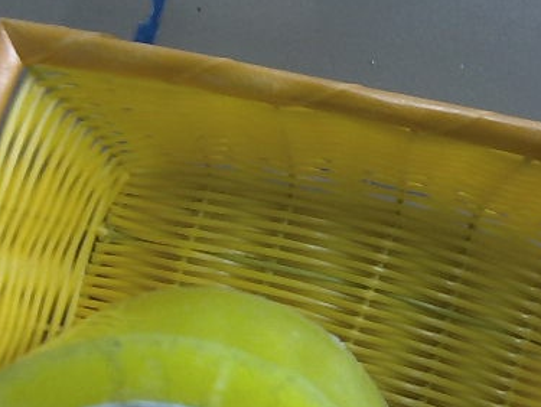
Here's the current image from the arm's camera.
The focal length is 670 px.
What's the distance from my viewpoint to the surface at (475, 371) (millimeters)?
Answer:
That's 261 mm.
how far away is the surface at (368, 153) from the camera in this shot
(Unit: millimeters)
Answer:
Looks like 246 mm.
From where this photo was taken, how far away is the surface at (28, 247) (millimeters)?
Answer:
Looks like 266 mm.
